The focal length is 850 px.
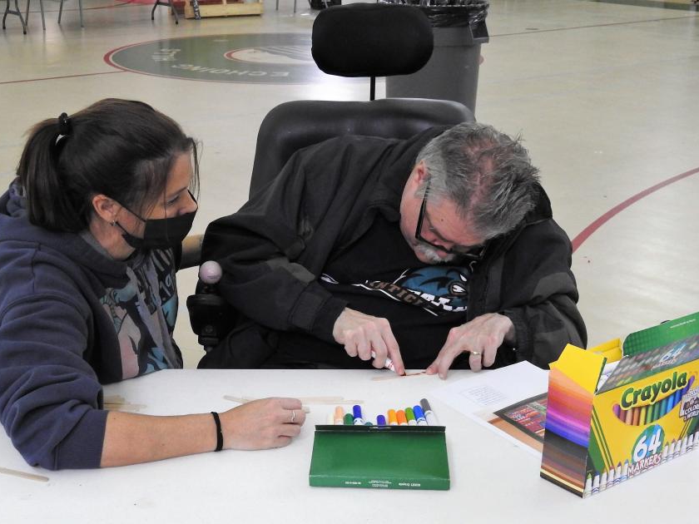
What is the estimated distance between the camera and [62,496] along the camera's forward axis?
1209 mm

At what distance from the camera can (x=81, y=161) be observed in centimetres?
143

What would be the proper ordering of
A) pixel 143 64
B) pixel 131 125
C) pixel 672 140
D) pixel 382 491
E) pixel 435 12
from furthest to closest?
pixel 143 64
pixel 672 140
pixel 435 12
pixel 131 125
pixel 382 491

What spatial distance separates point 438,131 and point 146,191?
765 millimetres

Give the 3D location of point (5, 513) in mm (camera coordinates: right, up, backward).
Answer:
(-477, -349, -1170)

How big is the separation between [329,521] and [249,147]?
14.1 ft

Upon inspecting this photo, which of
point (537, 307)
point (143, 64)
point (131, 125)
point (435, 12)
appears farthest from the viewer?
point (143, 64)

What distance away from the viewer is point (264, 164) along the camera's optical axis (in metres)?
2.23

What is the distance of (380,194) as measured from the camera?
197cm

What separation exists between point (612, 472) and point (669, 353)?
0.20m

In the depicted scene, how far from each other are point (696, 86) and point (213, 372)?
6.49m

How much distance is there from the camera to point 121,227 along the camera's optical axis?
4.97 feet

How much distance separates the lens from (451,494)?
1.24 m

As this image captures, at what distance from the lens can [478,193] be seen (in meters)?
1.75

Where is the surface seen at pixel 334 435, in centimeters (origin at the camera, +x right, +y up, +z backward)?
(-2, -27, -134)

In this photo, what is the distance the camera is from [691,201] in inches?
174

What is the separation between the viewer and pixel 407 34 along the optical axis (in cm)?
233

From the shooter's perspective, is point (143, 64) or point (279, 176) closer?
point (279, 176)

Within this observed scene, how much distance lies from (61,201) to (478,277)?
0.94m

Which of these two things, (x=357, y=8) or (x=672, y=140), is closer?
(x=357, y=8)

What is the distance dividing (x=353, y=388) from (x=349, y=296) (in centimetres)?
51

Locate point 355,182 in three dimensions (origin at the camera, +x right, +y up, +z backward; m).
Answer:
(0.01, 0.19, -2.03)

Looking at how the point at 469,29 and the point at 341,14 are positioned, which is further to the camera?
the point at 469,29
